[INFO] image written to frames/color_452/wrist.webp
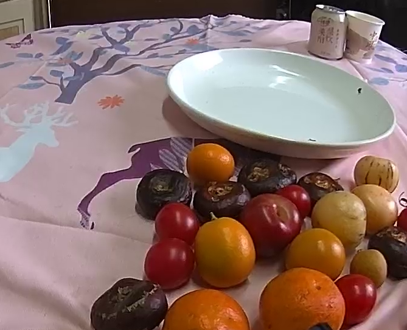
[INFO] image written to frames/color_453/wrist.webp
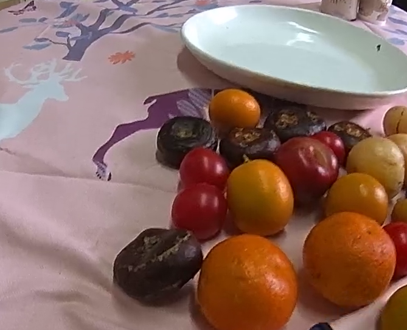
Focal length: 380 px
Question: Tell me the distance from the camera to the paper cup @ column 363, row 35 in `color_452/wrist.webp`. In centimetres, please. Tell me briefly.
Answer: Maybe 59.6 cm.

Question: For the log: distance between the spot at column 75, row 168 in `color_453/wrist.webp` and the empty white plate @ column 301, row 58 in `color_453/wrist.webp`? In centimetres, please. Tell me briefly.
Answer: Around 28.3 cm.

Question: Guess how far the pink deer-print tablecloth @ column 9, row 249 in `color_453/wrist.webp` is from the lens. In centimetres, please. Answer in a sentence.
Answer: It's about 18.4 cm away.

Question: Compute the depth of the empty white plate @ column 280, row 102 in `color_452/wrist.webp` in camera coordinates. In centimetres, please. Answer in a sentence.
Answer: I'd estimate 43.7 cm.

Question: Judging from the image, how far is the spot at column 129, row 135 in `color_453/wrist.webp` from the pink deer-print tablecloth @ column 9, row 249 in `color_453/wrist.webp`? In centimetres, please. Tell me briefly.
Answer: Estimated: 12.9 cm.

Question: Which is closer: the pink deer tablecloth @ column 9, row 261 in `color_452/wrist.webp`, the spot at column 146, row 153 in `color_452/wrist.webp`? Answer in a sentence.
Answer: It's the pink deer tablecloth @ column 9, row 261 in `color_452/wrist.webp`.

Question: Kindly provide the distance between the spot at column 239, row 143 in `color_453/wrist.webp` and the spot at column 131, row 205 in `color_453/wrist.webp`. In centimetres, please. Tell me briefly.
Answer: Looks like 7.9 cm.

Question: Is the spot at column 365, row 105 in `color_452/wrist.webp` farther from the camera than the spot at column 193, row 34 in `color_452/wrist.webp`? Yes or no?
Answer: no

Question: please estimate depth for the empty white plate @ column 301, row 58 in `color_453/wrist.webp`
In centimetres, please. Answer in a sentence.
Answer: The empty white plate @ column 301, row 58 in `color_453/wrist.webp` sits about 40.4 cm away.

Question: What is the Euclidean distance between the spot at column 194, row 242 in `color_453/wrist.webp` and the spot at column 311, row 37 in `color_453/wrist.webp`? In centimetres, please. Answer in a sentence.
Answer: They're about 38.2 cm apart.

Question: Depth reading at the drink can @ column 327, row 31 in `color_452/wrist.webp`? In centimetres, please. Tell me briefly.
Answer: Roughly 60.1 cm from the viewpoint.

